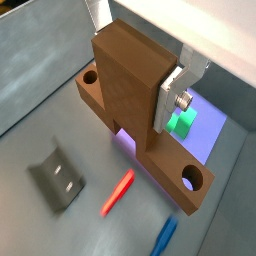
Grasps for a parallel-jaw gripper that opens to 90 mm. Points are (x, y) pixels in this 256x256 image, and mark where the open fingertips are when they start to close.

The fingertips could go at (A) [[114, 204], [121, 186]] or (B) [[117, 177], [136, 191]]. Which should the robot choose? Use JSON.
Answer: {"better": "B", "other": "too_narrow"}

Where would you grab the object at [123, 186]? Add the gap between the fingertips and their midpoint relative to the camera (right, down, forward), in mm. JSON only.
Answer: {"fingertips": [[113, 186], [124, 201]], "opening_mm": 40, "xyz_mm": [-15, 125, 391]}

